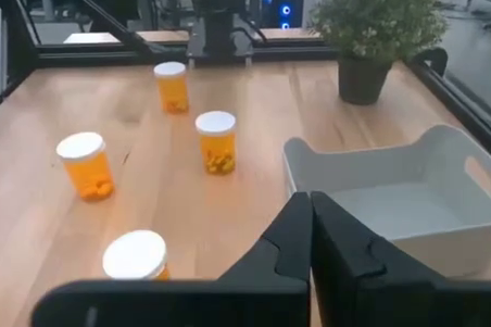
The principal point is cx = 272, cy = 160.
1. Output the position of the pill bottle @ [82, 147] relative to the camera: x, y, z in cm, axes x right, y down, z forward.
(-19.4, -1.2, 36.3)
